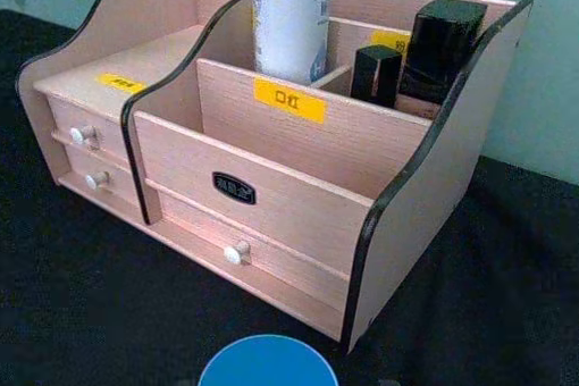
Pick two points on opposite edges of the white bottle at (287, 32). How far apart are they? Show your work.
Actual size ≈ 4.2 cm
Edges: (256, 32), (327, 32)
Size in pixels = 327 - 256 = 71 px
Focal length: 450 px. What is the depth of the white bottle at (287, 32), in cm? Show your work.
Distance = focal length * actual size / size in pixels = 450 * 4.2 / 71 = 26.6 cm
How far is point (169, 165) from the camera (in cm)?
26.9
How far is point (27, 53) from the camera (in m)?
0.607
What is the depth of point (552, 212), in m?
0.328
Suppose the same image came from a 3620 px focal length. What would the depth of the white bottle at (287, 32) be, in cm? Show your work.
Distance = focal length * actual size / size in pixels = 3620 * 4.2 / 71 = 214.1 cm
